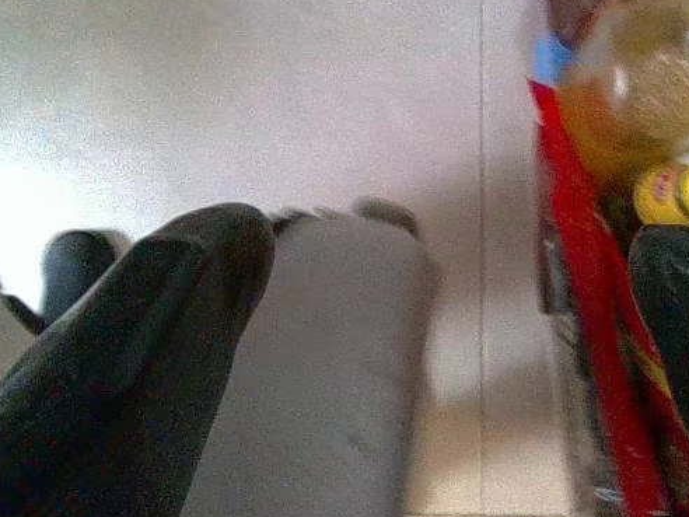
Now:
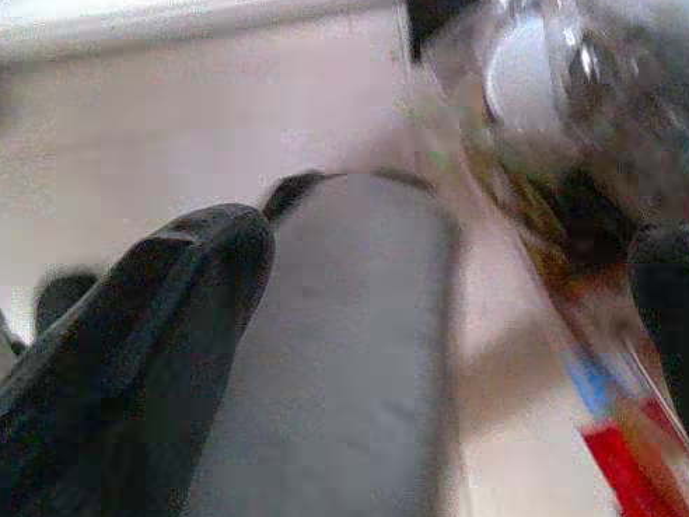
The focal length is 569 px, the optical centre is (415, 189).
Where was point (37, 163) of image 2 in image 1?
out of view
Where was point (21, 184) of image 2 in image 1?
out of view
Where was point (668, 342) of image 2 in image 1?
on the gripper
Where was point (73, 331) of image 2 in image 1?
on the gripper
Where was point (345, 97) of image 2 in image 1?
out of view
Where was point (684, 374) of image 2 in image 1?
on the gripper
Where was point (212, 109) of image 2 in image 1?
out of view
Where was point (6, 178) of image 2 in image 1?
out of view
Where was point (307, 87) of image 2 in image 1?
out of view
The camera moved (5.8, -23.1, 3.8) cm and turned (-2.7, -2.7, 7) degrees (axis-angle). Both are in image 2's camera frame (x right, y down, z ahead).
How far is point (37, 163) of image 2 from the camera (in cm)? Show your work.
Match in image 1: out of view, so can't triangulate
Depth by eye: about 54.2 cm
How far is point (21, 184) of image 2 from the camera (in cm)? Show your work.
Match in image 1: out of view, so can't triangulate
Depth by eye: about 54.2 cm
